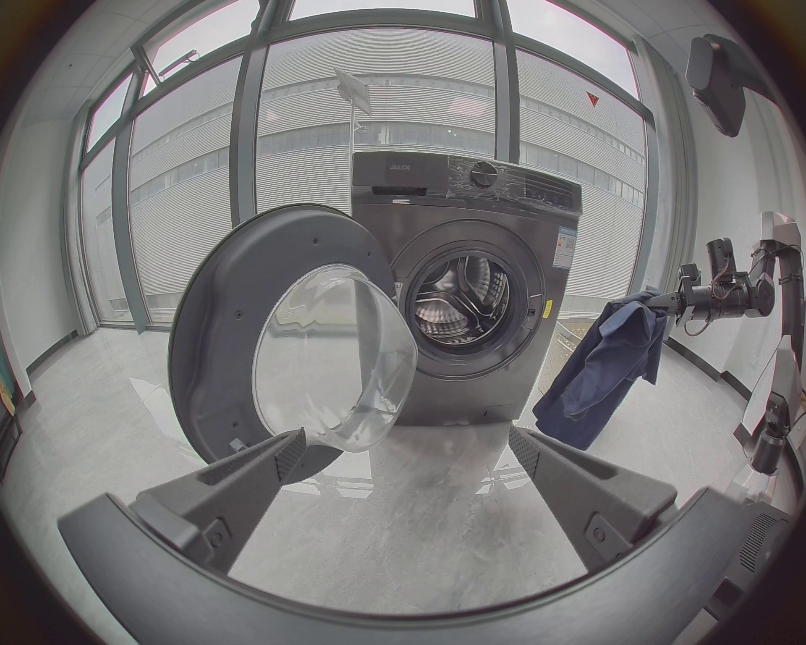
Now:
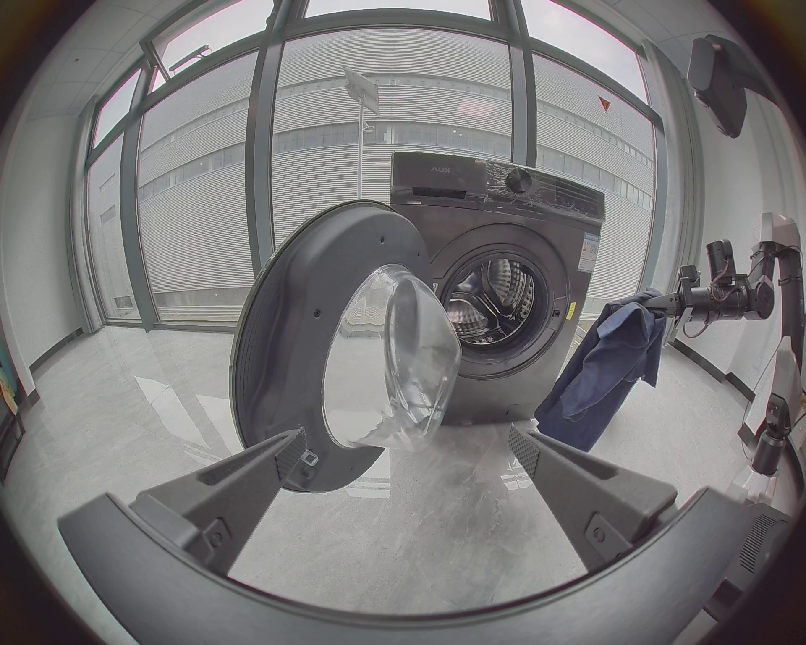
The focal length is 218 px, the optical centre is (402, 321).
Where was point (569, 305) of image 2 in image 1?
[545, 303]
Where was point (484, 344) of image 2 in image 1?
[460, 343]
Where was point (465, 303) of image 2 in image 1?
[444, 303]
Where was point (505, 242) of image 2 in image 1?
[472, 239]
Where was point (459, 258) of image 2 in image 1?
[423, 256]
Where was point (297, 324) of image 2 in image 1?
[220, 324]
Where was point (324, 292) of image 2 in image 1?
[246, 295]
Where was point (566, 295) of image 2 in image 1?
[541, 293]
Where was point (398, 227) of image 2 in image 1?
[338, 228]
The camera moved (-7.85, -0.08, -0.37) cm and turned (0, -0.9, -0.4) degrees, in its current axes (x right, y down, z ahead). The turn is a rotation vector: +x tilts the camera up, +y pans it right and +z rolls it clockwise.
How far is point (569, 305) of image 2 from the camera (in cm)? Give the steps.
Same point in image 1: (545, 303)
Lens distortion: too large to triangulate
Depth by eye ≈ 54.1 cm
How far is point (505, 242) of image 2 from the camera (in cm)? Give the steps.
Same point in image 1: (472, 239)
Lens distortion: too large to triangulate
Depth by eye ≈ 48.8 cm
